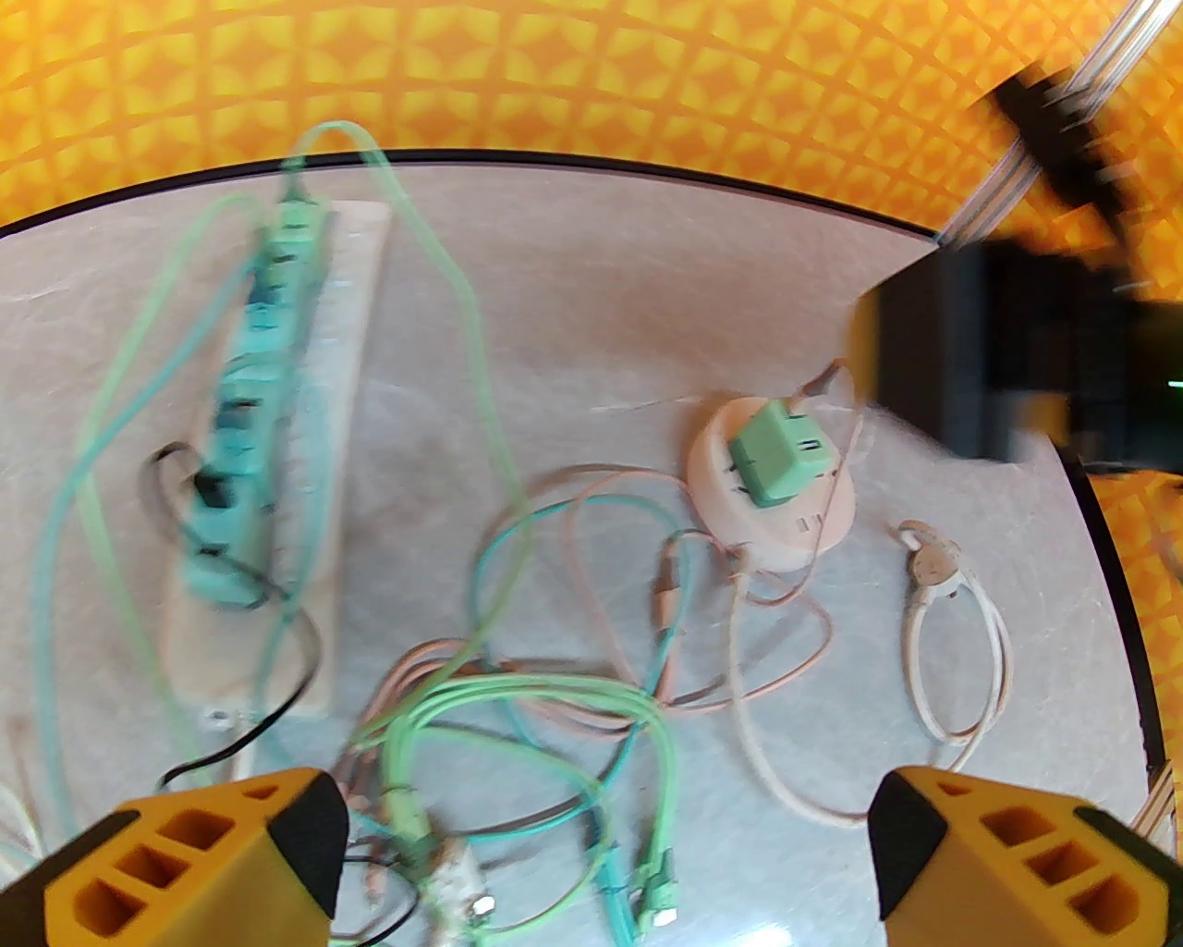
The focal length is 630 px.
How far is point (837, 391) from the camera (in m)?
0.424
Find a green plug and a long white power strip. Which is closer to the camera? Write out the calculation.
Green plug: pixel (778, 451), depth ~ 29.1 cm
Long white power strip: pixel (211, 649), depth ~ 21.5 cm
Compare the depths: 21.5 < 29.1
Closer to the camera: long white power strip
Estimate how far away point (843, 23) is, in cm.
37.0
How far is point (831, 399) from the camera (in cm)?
41.8
